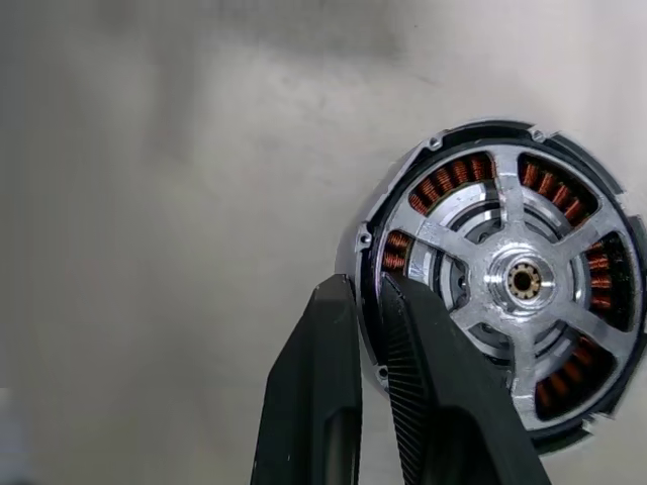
(1) What's the distance to the silver spoked rotor at [523, 280] from the camera position? Reply in plain English.
Solution: Roughly 4 inches.
(2) What's the distance to the round grey metal motor housing at [370, 243] from the camera position? Reply in plain English.
Solution: Roughly 4 inches.
(3) What's the distance to the point at [442, 21] from the camera position? Reply in plain English.
Solution: Roughly 6 inches.
(4) What's the distance to the point at [502, 137] from the camera position? Reply in plain English.
Solution: Roughly 4 inches.
(5) What's the distance to the point at [408, 348] from the camera position? Reply in plain English.
Solution: Roughly 3 inches.
(6) What's the distance to the point at [224, 197] from the camera position? Reply in plain English.
Solution: Roughly 5 inches.
(7) I want to know how far the point at [322, 70] is from the camera. Reply in plain English.
Solution: 6 inches.
(8) How far away from the viewer does the point at [606, 277] sit? Reply in plain English.
Solution: Its depth is about 4 inches.
